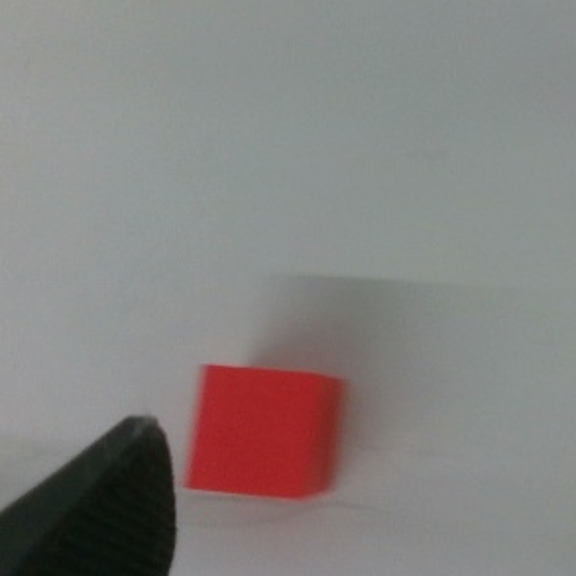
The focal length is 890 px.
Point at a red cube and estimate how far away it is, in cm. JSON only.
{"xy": [266, 421], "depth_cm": 35.5}
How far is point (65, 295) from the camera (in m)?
0.445
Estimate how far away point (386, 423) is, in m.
0.410
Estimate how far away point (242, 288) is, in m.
0.433
